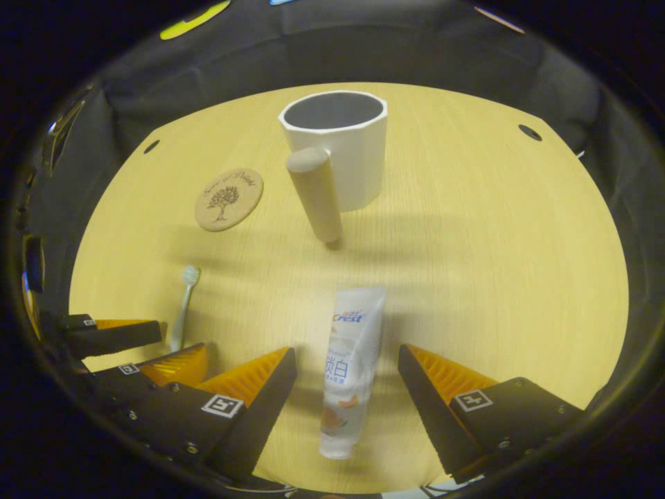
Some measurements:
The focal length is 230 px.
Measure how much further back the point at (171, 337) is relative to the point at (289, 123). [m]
0.039 m
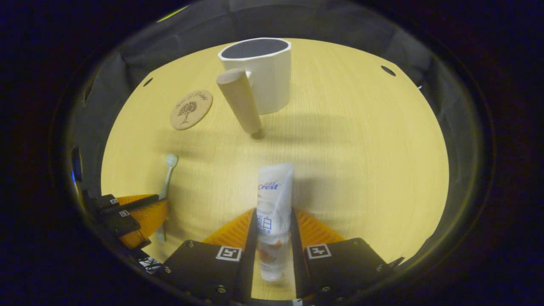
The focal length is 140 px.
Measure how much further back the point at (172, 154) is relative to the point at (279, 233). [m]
0.066 m
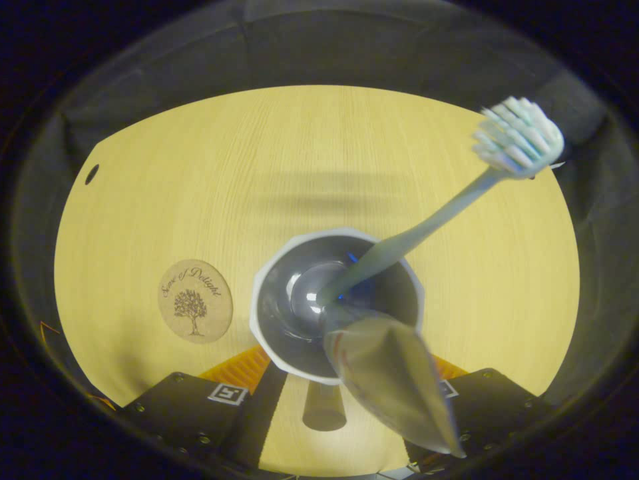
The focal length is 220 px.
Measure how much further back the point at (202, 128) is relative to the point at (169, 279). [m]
0.053 m
